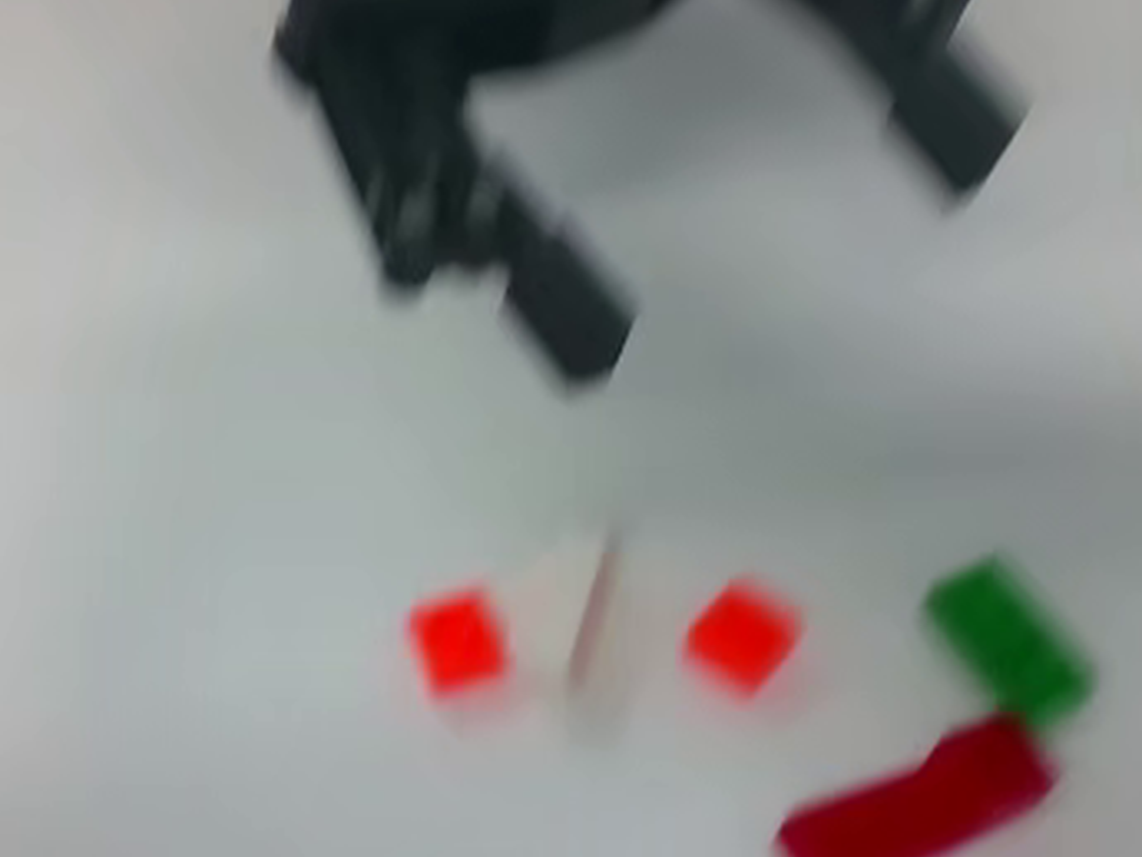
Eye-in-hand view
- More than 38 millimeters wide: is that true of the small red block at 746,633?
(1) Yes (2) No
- 2
